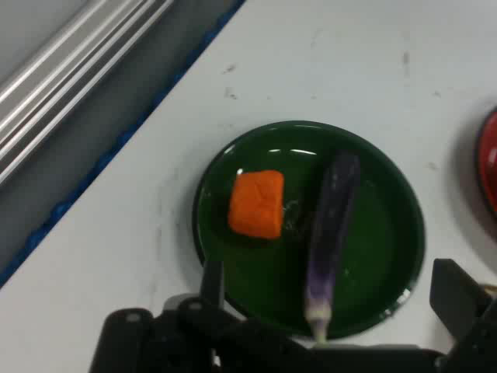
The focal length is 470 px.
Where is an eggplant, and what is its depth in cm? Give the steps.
Position in the image: (331, 226)
Edge pixels: (310, 243), (339, 248)
Span in pixels = √((339 - 310)² + (248 - 243)²) = 29 px
Physical span ≈ 2.7 cm
Depth = focal length × physical span / span in pixels = 470 × 2.7 / 29 = 43.8 cm
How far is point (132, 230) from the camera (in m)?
0.465
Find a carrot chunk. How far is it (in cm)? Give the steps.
Position in the image: (258, 203)
Edge pixels: (255, 238), (256, 171)
Span in pixels = √((256 - 255)² + (238 - 171)²) = 67 px
Physical span ≈ 6.3 cm
Depth = focal length × physical span / span in pixels = 470 × 6.3 / 67 = 44.2 cm
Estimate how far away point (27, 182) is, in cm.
58.0
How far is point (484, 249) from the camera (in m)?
0.485
